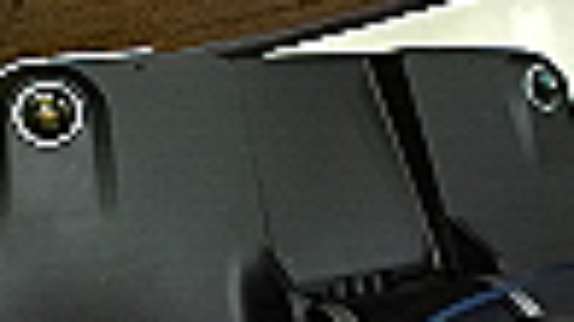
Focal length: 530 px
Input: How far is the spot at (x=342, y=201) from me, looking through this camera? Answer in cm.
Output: Close to 53.1 centimetres.
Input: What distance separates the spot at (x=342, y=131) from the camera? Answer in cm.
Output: Roughly 55.6 centimetres from the viewpoint.
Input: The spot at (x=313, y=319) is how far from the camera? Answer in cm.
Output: Somewhere near 42.8 centimetres.
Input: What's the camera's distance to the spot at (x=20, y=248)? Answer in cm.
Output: It's roughly 39.3 centimetres from the lens.
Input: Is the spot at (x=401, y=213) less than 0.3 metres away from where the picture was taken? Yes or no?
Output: No.
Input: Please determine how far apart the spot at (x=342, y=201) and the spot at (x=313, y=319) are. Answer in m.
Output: About 0.137 metres.
